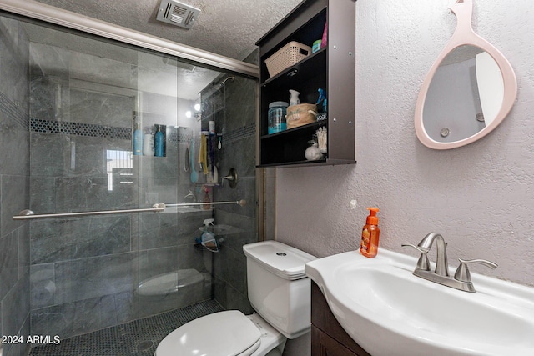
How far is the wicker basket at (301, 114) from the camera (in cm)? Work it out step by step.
Endpoints: (285, 116), (316, 116)
Physical size: about 15.1 cm
Size in the image = 316 - 285 = 31 px
Focal length: about 240 px
Depth = focal length * physical size / size in the image = 240 * 15.1 / 31 = 116.9 cm
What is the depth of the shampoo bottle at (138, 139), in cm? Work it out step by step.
Endpoints: (137, 123), (137, 155)
Physical size: about 22.6 cm
Size in the image = 155 - 123 = 32 px
Depth = focal length * physical size / size in the image = 240 * 22.6 / 32 = 169.5 cm
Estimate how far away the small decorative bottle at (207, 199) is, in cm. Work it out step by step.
Endpoints: (206, 185), (206, 210)
Physical size: about 17.8 cm
Size in the image = 210 - 185 = 25 px
Depth = focal length * physical size / size in the image = 240 * 17.8 / 25 = 170.9 cm
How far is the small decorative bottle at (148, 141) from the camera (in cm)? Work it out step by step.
Endpoints: (148, 127), (148, 156)
Physical size: about 20.2 cm
Size in the image = 156 - 127 = 29 px
Depth = focal length * physical size / size in the image = 240 * 20.2 / 29 = 167.2 cm
